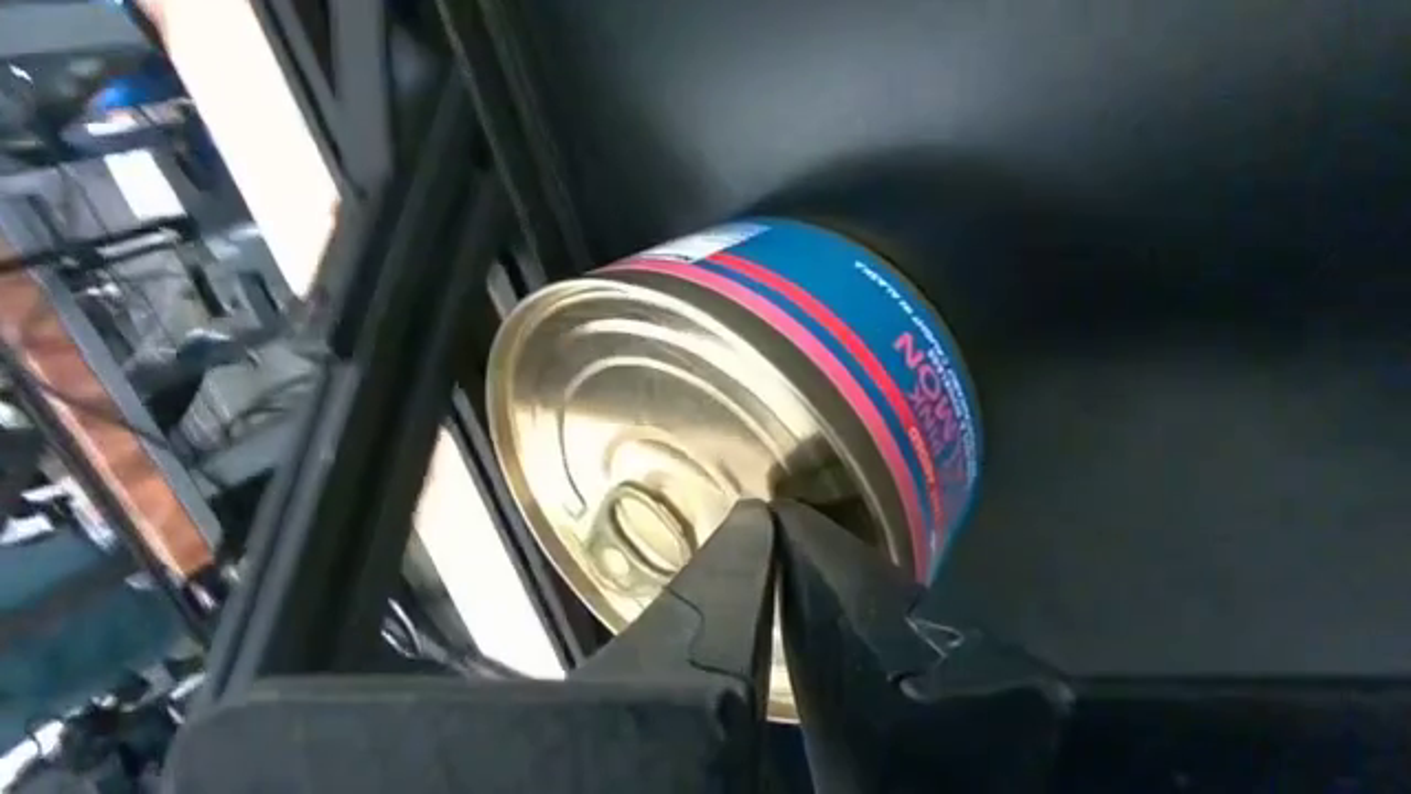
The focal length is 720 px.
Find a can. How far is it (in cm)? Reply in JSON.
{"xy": [733, 371], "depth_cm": 10.3}
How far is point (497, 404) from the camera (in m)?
0.137
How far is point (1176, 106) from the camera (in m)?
0.087
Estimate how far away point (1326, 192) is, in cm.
8.2
